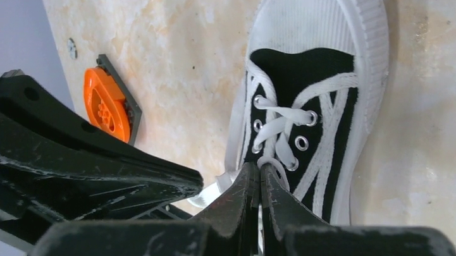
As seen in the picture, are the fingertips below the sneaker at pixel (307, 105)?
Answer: Yes.
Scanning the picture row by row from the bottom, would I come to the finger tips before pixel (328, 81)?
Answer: Yes.
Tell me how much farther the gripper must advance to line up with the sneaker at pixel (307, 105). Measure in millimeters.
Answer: Around 25 mm forward.
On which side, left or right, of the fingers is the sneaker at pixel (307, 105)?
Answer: Confirmed: right.
